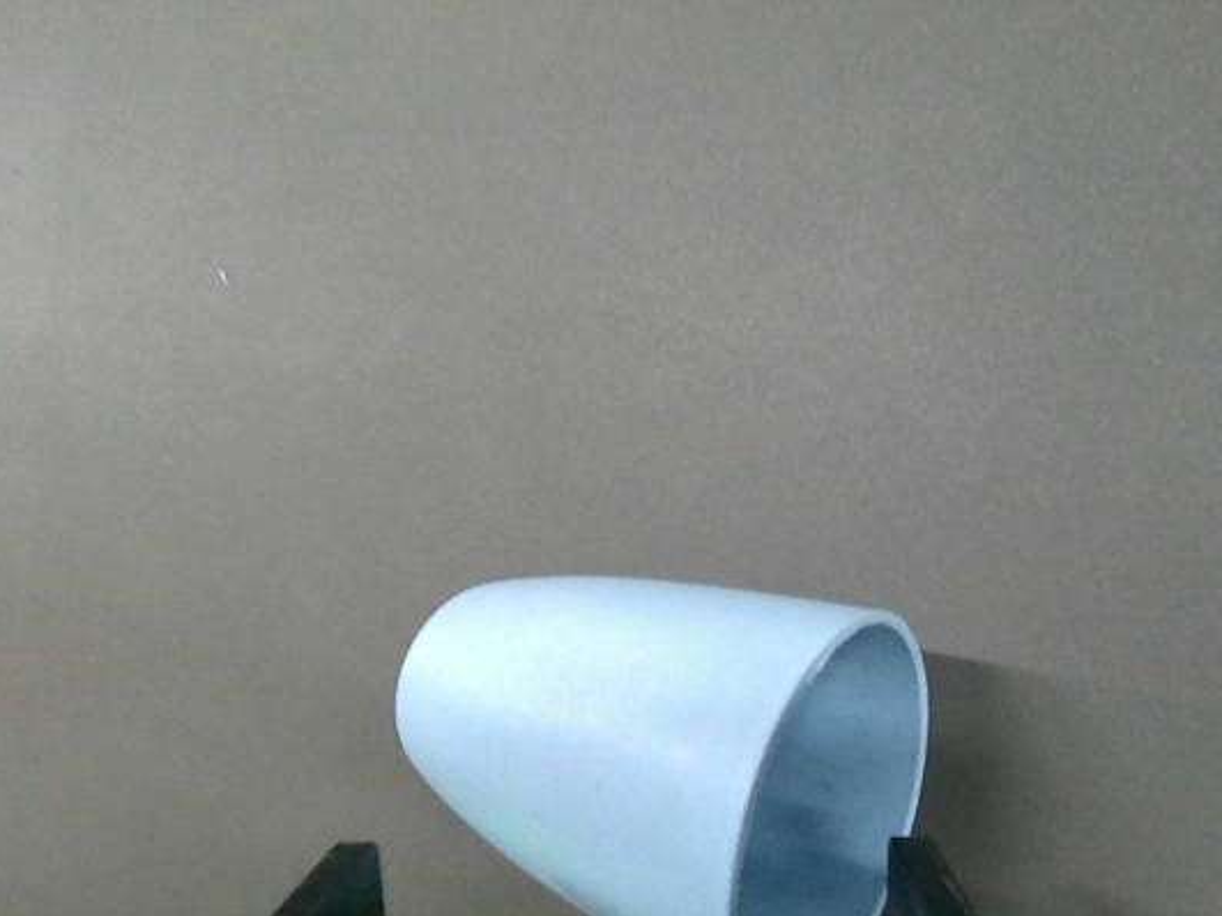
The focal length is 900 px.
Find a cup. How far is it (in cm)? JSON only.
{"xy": [696, 758], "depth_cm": 14.6}
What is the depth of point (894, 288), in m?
0.21
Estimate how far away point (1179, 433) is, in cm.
17.6
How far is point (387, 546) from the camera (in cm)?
29.1
